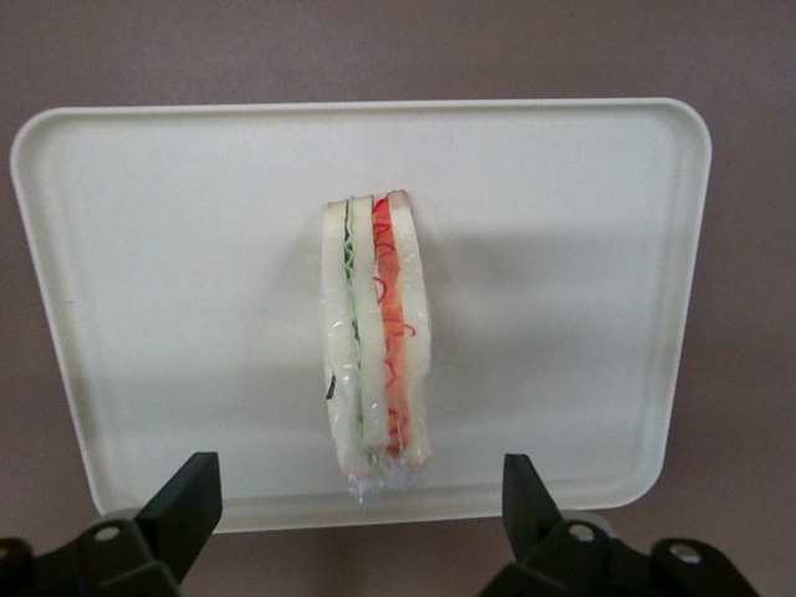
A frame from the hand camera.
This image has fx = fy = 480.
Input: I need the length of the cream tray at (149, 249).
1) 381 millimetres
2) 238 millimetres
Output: 1) 381 millimetres
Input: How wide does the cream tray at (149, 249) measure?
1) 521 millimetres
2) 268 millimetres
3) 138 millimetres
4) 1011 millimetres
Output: 2) 268 millimetres
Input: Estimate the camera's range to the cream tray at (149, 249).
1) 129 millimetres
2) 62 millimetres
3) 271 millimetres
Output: 3) 271 millimetres
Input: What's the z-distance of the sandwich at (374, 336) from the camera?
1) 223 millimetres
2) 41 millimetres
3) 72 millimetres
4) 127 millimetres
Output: 1) 223 millimetres
